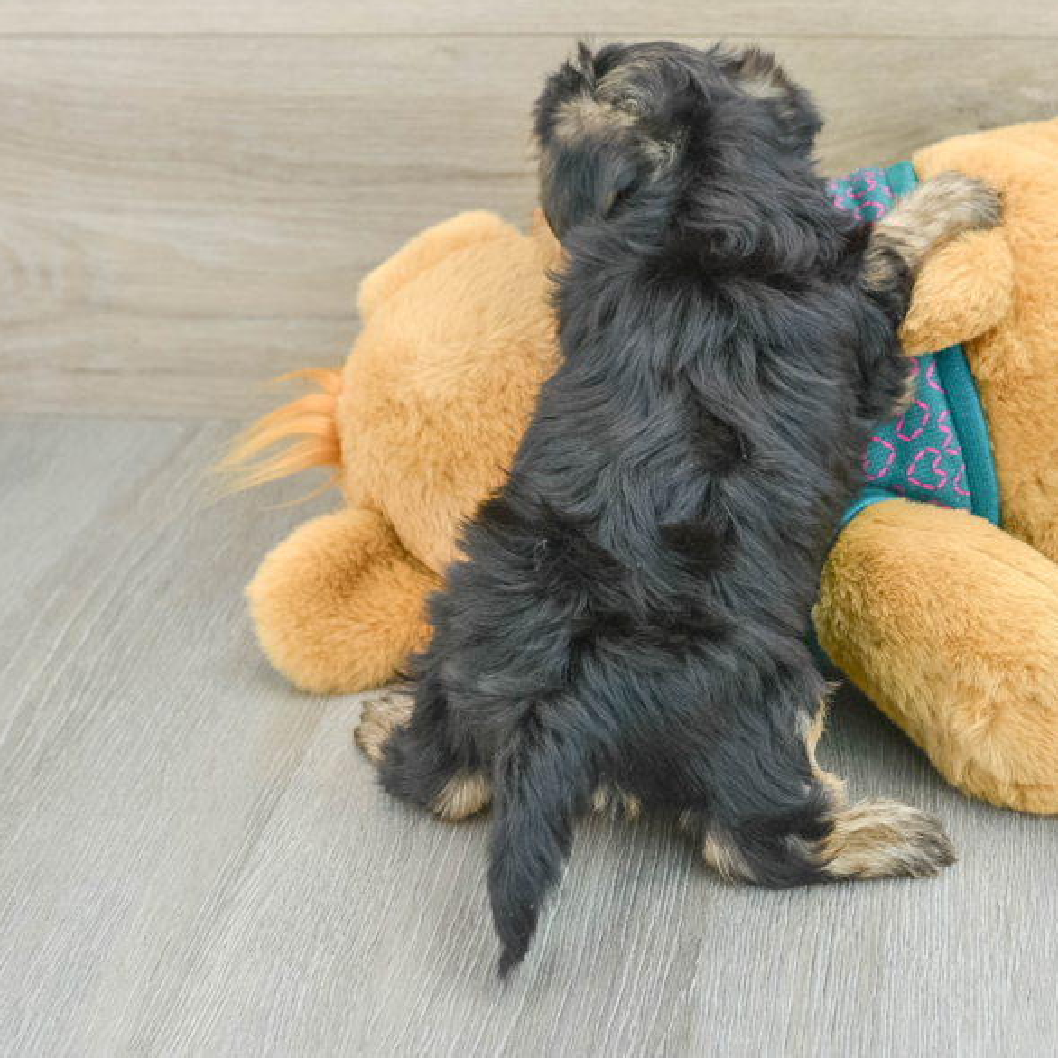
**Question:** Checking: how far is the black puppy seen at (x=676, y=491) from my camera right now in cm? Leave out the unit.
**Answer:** 50.1

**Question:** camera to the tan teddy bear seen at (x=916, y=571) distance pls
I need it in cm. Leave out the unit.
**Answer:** 54.0

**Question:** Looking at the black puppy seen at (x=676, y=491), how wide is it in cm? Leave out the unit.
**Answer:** 9.8

